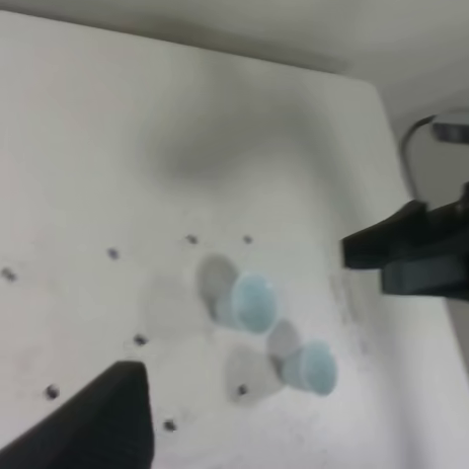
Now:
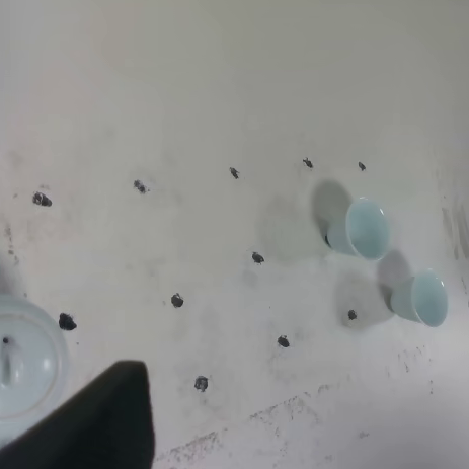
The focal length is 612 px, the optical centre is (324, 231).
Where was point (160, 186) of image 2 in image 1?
[30, 273]
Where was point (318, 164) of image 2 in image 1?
[203, 239]
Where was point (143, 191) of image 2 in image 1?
[12, 279]
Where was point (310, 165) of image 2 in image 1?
[194, 241]
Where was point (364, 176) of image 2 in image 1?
[250, 249]
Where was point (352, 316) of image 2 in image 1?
[242, 391]
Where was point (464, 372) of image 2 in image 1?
[358, 437]
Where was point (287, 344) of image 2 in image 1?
[174, 428]
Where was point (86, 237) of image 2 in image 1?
out of view
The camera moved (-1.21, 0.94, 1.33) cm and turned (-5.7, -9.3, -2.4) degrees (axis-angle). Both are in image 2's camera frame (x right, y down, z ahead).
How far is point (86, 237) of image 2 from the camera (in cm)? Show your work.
In image 1: out of view, so can't triangulate
Depth ≈ 40.0 cm
